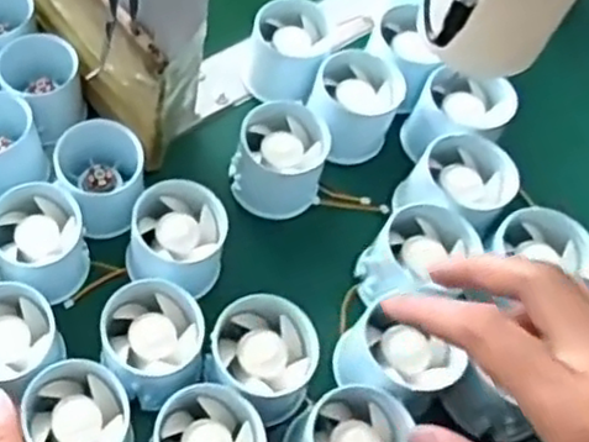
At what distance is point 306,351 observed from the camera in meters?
0.414

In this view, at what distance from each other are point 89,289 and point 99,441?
102 millimetres

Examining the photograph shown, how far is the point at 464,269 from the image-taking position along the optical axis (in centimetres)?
36.1

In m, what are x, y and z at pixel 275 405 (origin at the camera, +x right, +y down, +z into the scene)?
(-0.013, 0.096, 0.426)

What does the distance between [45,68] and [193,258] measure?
0.559 feet

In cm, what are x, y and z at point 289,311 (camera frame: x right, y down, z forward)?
(-0.5, 4.6, 41.4)

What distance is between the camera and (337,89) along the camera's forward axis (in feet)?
1.653

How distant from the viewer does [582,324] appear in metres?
0.323

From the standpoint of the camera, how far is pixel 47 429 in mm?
369

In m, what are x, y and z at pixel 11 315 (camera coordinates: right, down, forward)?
(-0.148, 0.051, 0.394)

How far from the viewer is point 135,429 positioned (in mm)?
410

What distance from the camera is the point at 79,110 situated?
0.492 m

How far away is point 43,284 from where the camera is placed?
428 mm

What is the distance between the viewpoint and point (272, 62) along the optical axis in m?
0.508
